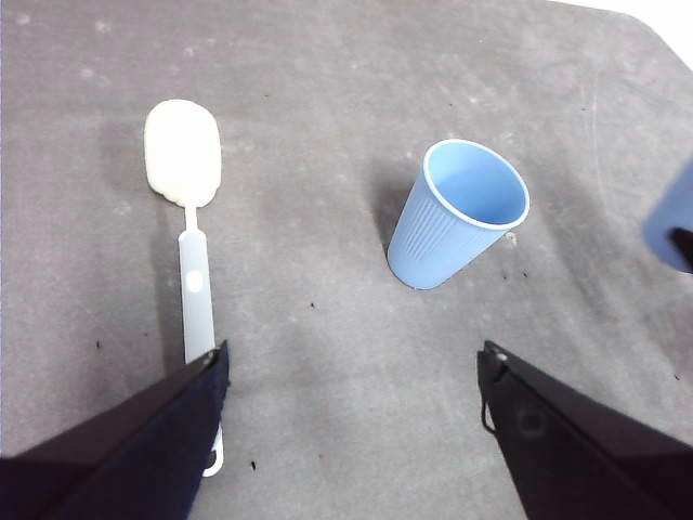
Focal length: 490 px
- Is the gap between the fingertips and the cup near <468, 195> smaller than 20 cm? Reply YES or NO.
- NO
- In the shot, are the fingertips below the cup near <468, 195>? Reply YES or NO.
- YES
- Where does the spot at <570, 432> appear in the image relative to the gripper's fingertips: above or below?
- below
